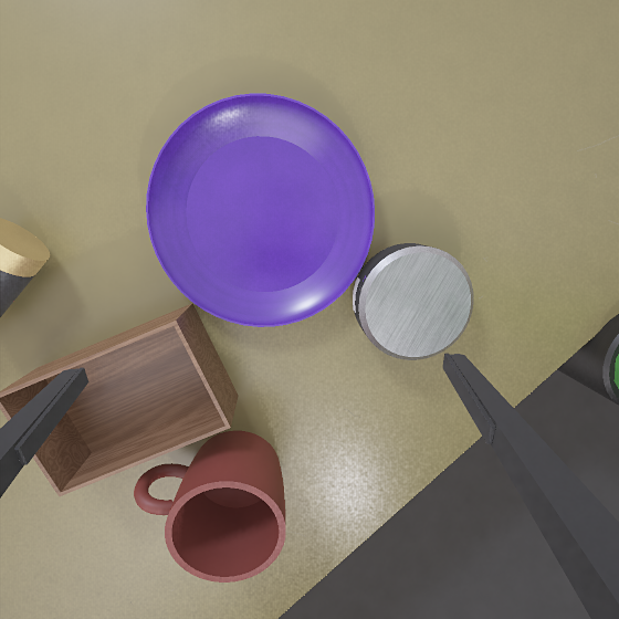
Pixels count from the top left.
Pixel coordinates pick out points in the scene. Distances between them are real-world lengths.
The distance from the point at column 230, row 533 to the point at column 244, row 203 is 26.0 cm.
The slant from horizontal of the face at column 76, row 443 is 90 degrees.
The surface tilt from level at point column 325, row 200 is 0 degrees.
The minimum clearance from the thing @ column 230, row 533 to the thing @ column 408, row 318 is 12.2 cm.
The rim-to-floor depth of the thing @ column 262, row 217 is 1.5 cm.
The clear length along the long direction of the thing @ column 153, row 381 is 12.8 cm.
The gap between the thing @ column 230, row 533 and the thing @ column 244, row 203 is 9.5 cm.
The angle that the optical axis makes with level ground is 76 degrees.
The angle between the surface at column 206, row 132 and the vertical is 58 degrees.
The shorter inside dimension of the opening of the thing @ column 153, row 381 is 7.9 cm.
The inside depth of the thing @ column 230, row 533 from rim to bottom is 6.5 cm.
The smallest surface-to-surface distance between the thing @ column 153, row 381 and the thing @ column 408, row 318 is 11.3 cm.
